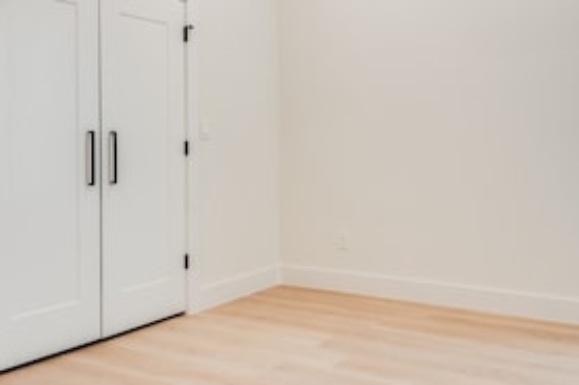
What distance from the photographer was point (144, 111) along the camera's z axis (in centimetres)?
394

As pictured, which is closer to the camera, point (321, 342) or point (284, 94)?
point (321, 342)

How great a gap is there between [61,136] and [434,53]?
92.0 inches

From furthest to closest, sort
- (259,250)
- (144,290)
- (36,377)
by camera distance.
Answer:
1. (259,250)
2. (144,290)
3. (36,377)

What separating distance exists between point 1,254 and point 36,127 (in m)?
0.65

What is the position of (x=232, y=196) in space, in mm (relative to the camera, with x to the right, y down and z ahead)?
(-382, 20, 4585)

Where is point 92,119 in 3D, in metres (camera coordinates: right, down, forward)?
(-1.07, -0.42, 3.67)

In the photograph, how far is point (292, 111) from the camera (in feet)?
15.9

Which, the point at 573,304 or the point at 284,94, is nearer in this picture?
the point at 573,304

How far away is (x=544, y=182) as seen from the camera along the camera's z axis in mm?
3688

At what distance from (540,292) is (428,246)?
2.67 ft

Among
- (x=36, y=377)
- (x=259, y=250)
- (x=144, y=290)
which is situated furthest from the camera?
(x=259, y=250)

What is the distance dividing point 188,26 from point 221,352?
81.3 inches

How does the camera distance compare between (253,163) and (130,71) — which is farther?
(253,163)

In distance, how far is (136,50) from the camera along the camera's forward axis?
386 cm

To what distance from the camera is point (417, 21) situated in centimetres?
415

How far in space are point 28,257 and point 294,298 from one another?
182cm

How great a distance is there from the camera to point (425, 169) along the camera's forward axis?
4202 mm

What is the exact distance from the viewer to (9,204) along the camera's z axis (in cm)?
334

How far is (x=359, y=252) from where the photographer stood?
15.1 feet

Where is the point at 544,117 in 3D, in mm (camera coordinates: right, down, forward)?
(1581, -461, 3652)

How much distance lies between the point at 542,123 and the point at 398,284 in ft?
4.95

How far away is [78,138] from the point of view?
3.61m
